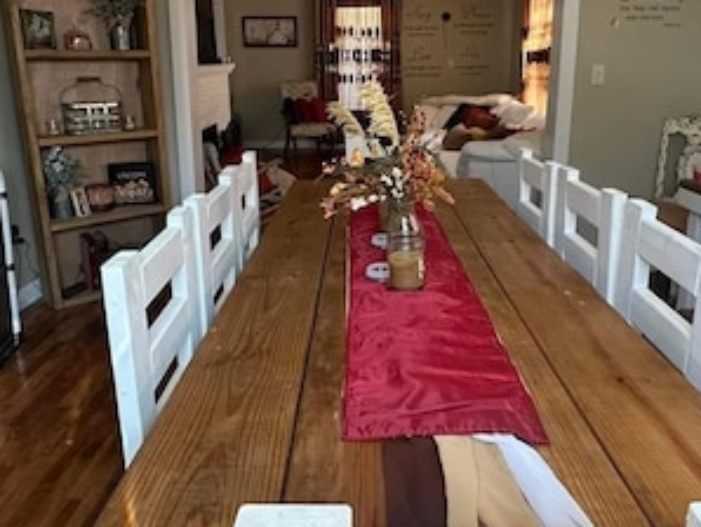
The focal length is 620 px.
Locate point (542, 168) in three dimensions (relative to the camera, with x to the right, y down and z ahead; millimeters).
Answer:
(628, -321, 2003)

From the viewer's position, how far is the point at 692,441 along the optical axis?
2.89ft

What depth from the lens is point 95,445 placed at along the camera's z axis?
2.13 m

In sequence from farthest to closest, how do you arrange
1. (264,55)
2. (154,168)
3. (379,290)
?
(264,55) > (154,168) > (379,290)

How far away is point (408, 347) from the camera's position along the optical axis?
1142mm

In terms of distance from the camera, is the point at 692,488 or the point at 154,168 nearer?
the point at 692,488

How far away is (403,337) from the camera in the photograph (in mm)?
1178

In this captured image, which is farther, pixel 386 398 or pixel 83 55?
pixel 83 55

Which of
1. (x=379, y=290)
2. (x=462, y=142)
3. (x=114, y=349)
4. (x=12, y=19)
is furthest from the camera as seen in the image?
(x=462, y=142)

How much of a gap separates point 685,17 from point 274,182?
3.34 metres

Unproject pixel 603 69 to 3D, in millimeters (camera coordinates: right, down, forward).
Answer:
(1400, -1087, 3325)

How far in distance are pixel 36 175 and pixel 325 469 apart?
104 inches

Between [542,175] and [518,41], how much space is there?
641 centimetres

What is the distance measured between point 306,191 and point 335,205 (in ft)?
3.04

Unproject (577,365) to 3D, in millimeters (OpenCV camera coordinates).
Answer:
(391, 169, 1090)

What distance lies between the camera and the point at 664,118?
3.38 m

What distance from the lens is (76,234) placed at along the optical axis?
11.3ft

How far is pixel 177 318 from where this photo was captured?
124cm

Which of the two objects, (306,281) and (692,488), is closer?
(692,488)

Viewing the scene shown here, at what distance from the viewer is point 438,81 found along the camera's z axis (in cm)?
830

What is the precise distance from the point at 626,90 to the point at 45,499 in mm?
3270

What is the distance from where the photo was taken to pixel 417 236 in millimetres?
1397

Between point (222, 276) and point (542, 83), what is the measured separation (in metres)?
5.81
